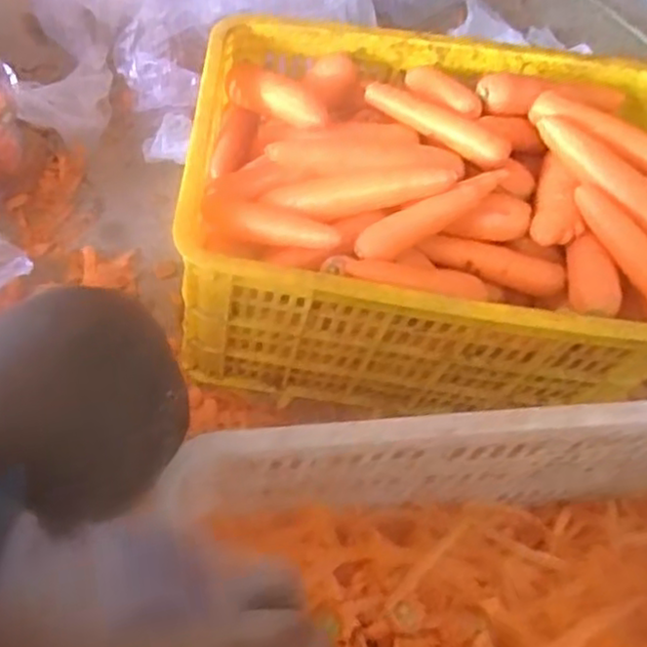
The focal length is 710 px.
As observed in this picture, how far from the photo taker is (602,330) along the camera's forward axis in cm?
72.3

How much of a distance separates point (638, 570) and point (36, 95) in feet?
3.418

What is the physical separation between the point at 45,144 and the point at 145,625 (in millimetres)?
974

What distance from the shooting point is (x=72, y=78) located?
1139 mm

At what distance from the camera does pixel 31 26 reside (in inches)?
48.86

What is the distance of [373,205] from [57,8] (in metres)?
0.838

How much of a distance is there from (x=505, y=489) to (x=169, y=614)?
0.602 m

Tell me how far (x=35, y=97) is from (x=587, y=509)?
3.188 feet

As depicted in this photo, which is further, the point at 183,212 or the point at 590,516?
the point at 590,516

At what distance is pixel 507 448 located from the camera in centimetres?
66.7

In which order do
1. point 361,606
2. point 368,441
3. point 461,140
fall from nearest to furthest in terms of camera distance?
point 368,441, point 361,606, point 461,140

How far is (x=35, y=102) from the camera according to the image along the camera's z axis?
1073 millimetres

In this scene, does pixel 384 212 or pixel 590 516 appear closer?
pixel 384 212

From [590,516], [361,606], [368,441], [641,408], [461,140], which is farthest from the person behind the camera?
[590,516]

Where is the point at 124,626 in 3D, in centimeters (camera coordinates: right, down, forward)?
(-7.7, 11.6, 26.8)

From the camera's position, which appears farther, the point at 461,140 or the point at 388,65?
the point at 388,65

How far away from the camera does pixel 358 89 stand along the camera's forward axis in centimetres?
88.8

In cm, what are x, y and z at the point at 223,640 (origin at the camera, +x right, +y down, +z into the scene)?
(-3.9, 11.9, 26.8)

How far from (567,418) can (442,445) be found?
102 millimetres

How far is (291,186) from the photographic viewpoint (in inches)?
30.06

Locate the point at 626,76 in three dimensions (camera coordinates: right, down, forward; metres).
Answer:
(0.356, -0.300, 0.921)

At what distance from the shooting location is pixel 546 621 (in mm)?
738

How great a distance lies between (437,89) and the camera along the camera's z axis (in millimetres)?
844
